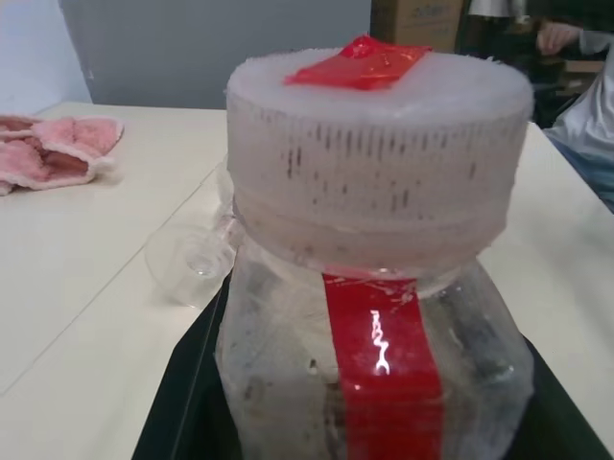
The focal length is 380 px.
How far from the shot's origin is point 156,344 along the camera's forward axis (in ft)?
0.759

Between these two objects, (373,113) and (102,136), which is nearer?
(373,113)

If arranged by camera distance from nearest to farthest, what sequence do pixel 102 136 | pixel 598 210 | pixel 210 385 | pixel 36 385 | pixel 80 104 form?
pixel 210 385
pixel 36 385
pixel 598 210
pixel 102 136
pixel 80 104

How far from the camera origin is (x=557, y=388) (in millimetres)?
65

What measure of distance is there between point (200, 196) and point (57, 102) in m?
0.483

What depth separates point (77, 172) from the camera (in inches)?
16.06

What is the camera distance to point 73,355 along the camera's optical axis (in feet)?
0.745

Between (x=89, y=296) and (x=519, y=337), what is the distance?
0.278 meters

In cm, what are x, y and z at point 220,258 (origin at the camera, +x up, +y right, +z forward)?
(-1.8, -5.8, 25.4)

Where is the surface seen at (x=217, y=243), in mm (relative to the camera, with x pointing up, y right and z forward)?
(-8, -59, 251)

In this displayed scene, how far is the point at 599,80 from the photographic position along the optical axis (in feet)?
2.931

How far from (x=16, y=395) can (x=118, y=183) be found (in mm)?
254

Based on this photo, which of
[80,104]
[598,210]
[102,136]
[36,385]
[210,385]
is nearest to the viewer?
[210,385]

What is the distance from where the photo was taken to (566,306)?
25.0cm

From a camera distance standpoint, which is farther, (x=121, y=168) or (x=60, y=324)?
(x=121, y=168)

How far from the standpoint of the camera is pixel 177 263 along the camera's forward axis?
0.854 ft

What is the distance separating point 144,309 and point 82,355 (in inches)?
1.76

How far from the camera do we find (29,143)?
410mm

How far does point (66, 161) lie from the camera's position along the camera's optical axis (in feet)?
1.356

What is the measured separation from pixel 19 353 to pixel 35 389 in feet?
0.112

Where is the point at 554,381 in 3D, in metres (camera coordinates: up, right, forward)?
(-0.026, 0.043, 0.065)

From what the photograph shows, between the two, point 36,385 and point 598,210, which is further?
point 598,210

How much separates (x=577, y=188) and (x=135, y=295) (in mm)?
426
